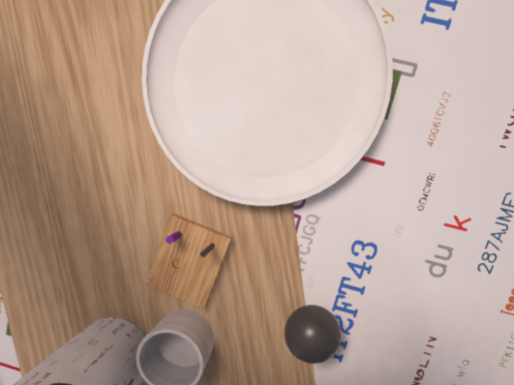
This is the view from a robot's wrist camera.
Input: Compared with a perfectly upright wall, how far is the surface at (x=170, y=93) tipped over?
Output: Around 70°
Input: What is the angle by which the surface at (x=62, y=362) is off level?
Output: Around 90°
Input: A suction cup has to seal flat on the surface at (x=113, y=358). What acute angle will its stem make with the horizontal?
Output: Around 0°
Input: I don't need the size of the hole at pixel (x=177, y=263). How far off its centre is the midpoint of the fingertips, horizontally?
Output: Around 9.1 cm
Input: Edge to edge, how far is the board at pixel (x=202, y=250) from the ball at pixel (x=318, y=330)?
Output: Around 6.4 cm
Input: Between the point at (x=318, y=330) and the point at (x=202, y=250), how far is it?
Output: Around 10.7 cm
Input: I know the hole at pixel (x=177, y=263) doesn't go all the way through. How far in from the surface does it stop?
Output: Around 0.3 cm
